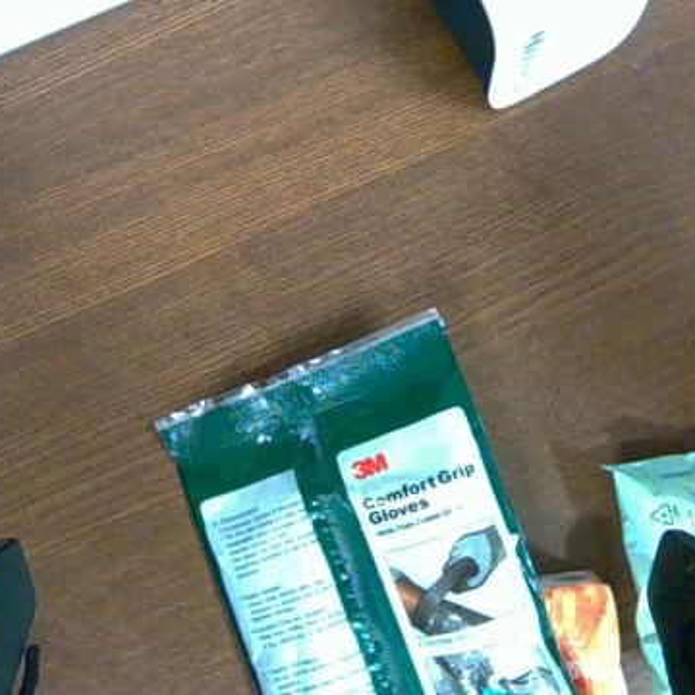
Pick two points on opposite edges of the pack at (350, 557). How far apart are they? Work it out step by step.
Actual size: about 13.1 cm
Edges: (229, 603), (506, 499)
Size in pixels = sqrt((506 - 229)^2 + (603 - 499)^2) = 296 px
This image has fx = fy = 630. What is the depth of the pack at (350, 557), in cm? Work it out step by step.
Distance = focal length * actual size / size in pixels = 630 * 13.1 / 296 = 27.9 cm
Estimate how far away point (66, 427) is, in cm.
30.4
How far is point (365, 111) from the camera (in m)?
0.33
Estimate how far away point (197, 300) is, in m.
0.31
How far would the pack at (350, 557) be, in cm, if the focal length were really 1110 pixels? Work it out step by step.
Distance = focal length * actual size / size in pixels = 1110 * 13.1 / 296 = 49.1 cm
